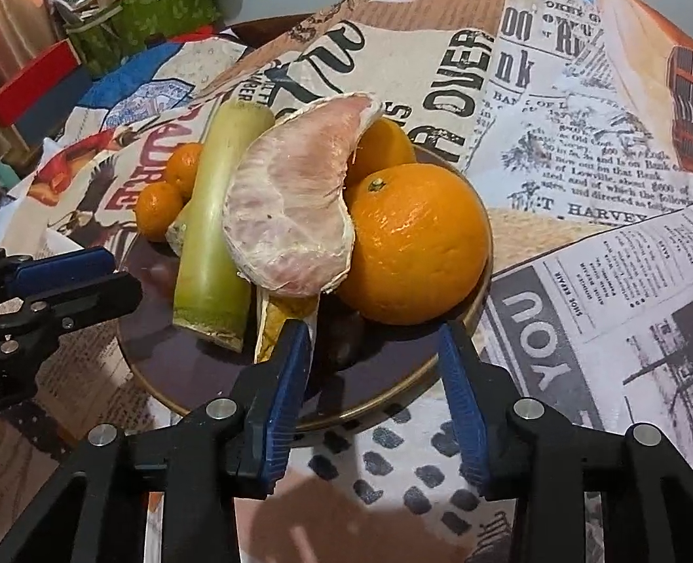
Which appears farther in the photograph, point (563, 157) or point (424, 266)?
point (563, 157)

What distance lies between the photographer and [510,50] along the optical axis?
0.307 meters

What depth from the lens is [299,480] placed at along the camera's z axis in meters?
0.144

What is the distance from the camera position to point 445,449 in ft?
0.461

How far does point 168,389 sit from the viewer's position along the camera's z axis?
15.6 cm

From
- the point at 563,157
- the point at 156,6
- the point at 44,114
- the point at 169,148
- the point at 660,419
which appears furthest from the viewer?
the point at 156,6

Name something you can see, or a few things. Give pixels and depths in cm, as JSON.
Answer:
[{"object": "pomelo segment", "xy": [298, 207], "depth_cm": 12.9}]

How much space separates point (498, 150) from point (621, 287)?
4.94 inches

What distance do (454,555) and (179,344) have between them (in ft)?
0.487

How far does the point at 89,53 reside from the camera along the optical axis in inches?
48.57

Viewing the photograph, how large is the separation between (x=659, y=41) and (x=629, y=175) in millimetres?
268

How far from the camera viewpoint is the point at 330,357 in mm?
165

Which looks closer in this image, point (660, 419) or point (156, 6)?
point (660, 419)

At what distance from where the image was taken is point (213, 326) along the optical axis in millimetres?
154

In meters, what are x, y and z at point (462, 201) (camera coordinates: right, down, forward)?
(0.042, -0.028, 0.140)

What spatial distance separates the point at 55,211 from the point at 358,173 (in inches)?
10.70

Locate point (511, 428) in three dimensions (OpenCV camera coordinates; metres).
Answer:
(0.033, 0.031, 0.075)

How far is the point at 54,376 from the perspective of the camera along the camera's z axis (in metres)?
0.188
